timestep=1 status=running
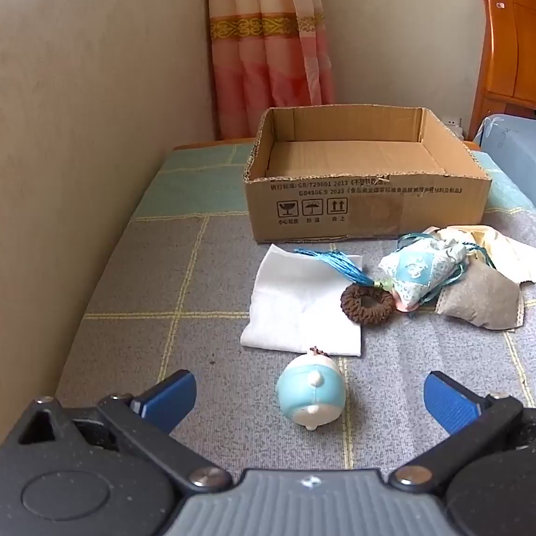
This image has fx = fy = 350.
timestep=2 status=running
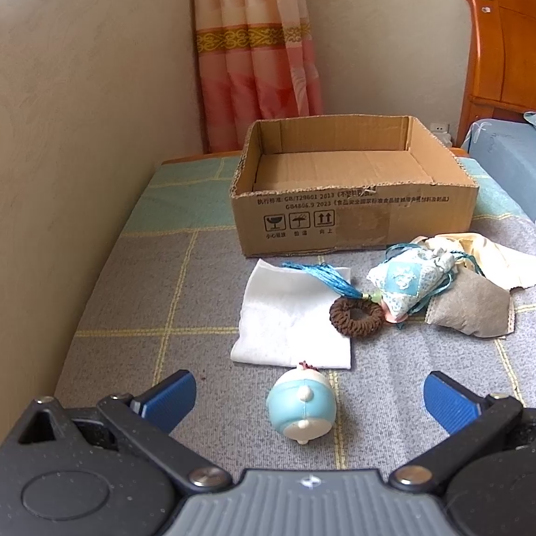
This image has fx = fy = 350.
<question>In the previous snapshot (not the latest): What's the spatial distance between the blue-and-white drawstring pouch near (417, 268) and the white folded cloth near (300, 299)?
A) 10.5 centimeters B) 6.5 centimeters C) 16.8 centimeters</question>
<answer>A</answer>
